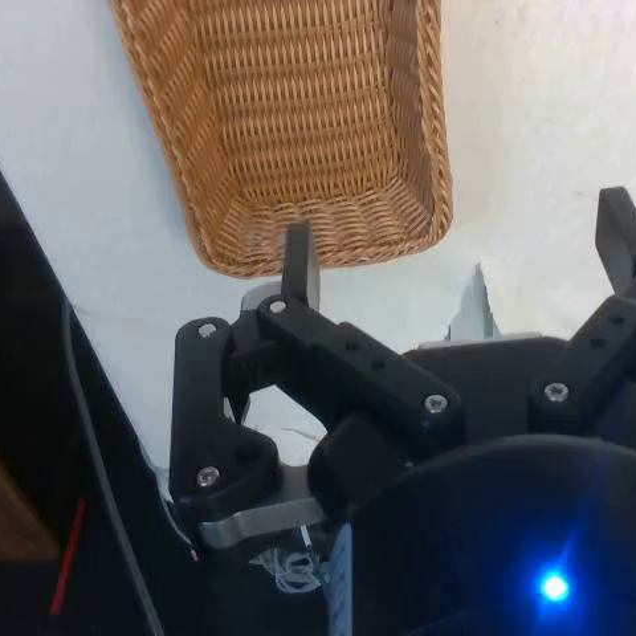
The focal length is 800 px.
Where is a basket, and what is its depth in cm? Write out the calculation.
Pixel: (297, 109)
Opposite edges: (161, 139), (442, 122)
Apparent size = sqrt((442 - 161)^2 + (139 - 122)^2) = 282 px
Physical size: about 18.6 cm
Depth = focal length * physical size / apparent size = 800 * 18.6 / 282 = 52.8 cm
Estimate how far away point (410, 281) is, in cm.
71.3
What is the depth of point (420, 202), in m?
0.601
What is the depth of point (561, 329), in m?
0.755
